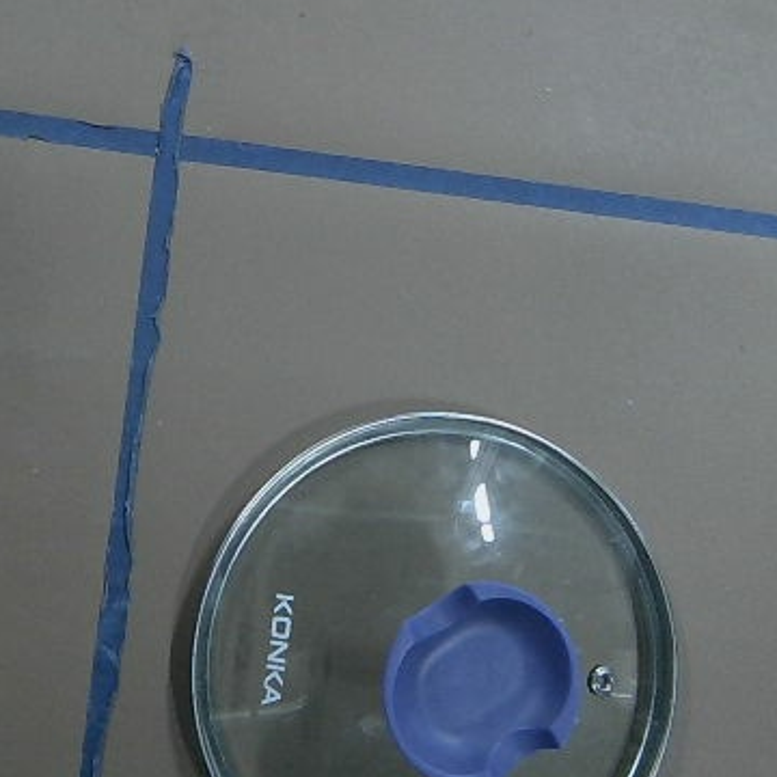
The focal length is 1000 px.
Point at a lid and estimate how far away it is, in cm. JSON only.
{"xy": [437, 631], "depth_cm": 31.1}
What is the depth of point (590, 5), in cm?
40.6
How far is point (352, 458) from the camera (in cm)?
35.9
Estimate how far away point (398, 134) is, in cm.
38.5
